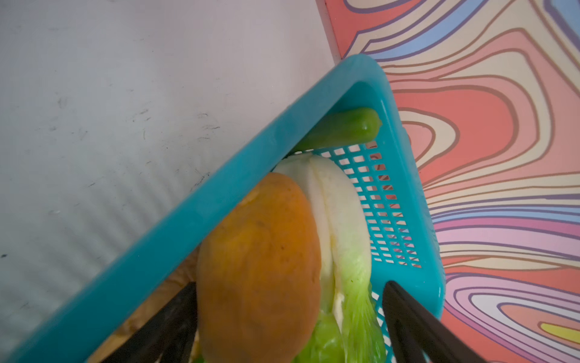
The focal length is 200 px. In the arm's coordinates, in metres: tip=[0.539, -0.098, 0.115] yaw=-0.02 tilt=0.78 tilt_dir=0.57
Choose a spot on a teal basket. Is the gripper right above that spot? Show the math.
Teal basket: at (379, 167)
Where the gripper would land: (290, 295)
Error right in the picture ≈ 0.110 m
Error up in the picture ≈ 0.054 m
Picture right, in the arm's axes = (cos(yaw), sin(yaw)) = (cos(-0.02), sin(-0.02)) = (1.000, -0.020)
Picture up, in the arm's axes = (-sin(yaw), cos(yaw)) = (0.020, 1.000)
Move = error right × picture right + error up × picture up = 0.110 × (1.000, -0.020) + 0.054 × (0.020, 1.000) = (0.111, 0.052) m
New position = tip + move = (0.539, -0.098) + (0.111, 0.052) = (0.650, -0.046) m
Length of the move = √(0.111² + 0.052²) = 0.123 m
Lined up (within 0.02 m)? 0.123 ≥ 0.02, so no
